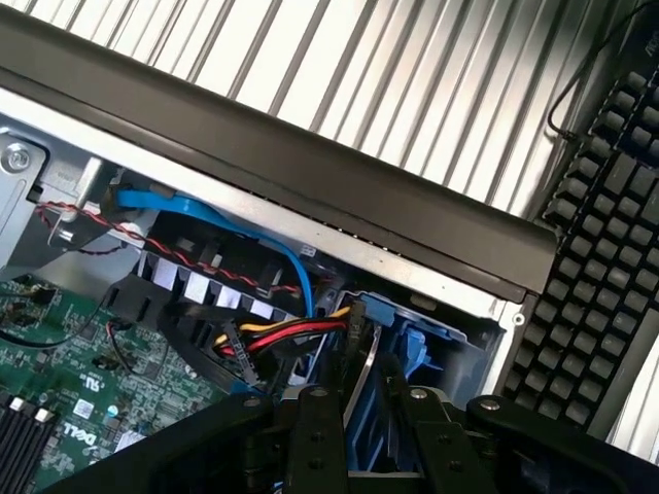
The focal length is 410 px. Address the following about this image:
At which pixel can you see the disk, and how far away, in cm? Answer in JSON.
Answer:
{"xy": [412, 345], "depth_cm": 19.8}

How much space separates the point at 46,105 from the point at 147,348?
0.652 ft

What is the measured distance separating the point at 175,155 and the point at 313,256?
0.078 metres

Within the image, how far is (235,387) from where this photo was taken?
0.144 m

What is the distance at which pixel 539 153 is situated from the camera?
35.6 cm

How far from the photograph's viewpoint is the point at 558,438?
8.8cm

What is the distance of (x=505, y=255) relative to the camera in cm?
16.9

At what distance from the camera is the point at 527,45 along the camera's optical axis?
36.8 cm

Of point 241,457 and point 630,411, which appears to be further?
point 630,411

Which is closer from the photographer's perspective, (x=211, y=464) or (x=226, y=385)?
(x=211, y=464)

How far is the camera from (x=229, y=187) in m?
0.173

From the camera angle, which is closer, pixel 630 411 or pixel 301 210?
pixel 301 210

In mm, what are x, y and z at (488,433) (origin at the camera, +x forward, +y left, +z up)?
(98, -39, -45)

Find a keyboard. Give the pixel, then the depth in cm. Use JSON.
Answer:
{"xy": [607, 257], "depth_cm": 30.9}

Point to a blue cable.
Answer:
(205, 211)

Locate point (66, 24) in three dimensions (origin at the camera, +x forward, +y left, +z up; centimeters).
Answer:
(36.0, 23.6, 20.4)

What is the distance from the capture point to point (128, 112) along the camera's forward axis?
17.4 centimetres

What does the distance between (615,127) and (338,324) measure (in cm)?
30.0

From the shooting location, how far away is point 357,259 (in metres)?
0.169
